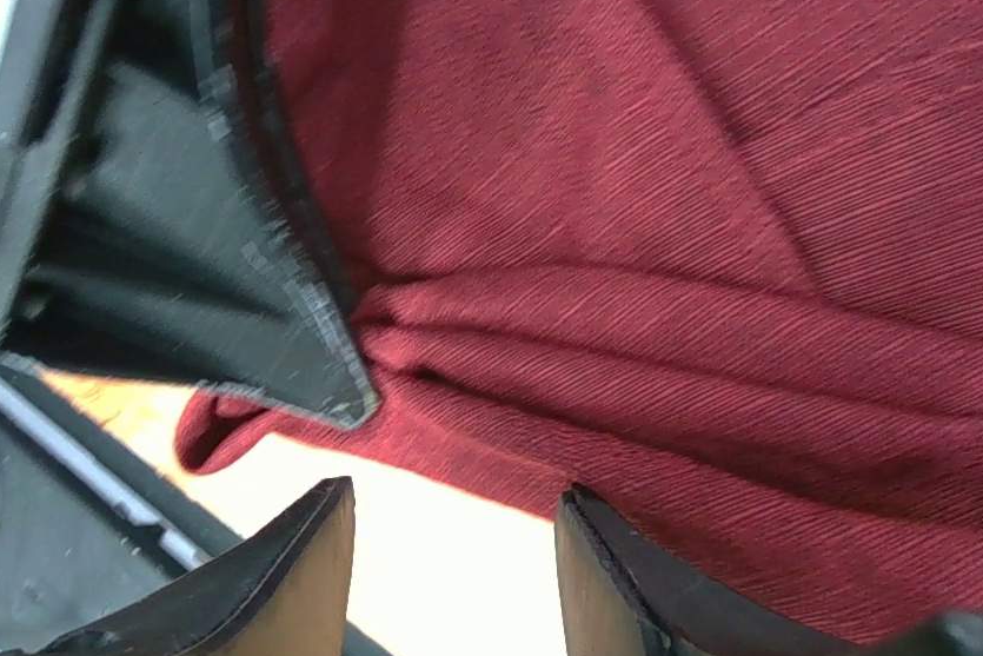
Is the napkin at (807,220) on the left or right of the gripper as seen in the photo? Reply in plain English.

right

i need the depth for the napkin at (807,220)
(Unit: cm) Roughly is fine. Reply in plain English.

Close to 13 centimeters.

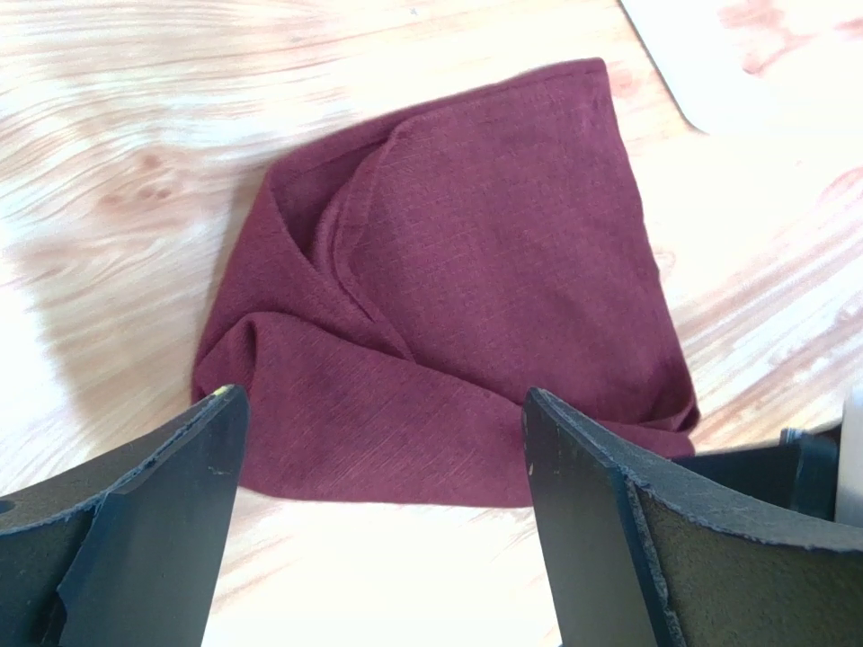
Is the napkin at (479,270) on the left or right of the gripper as seen in the photo? Reply in plain English.

right

i need the depth for the napkin at (479,270)
(Unit: cm) Roughly is fine. Reply in plain English.

Close to 26 centimeters.

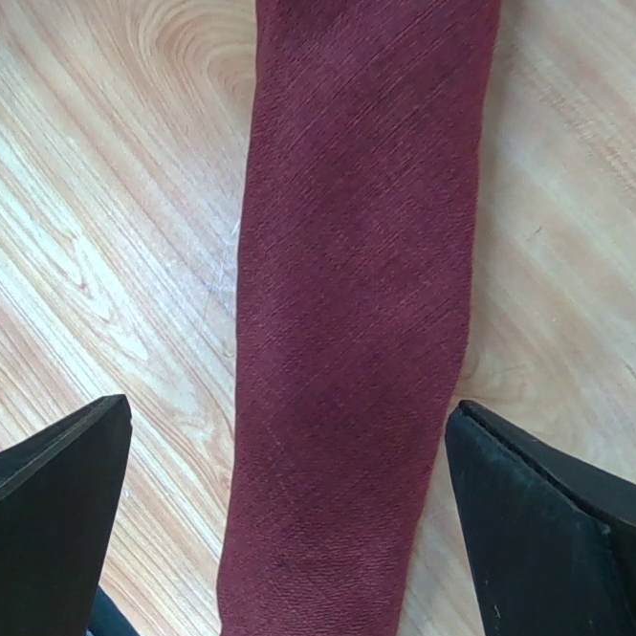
Is the roll on the left or right of the gripper as seen in the photo? Reply in plain English.

right

i need the depth for the roll
(Unit: cm) Roughly is fine. Reply in plain English.

Close to 17 centimeters.

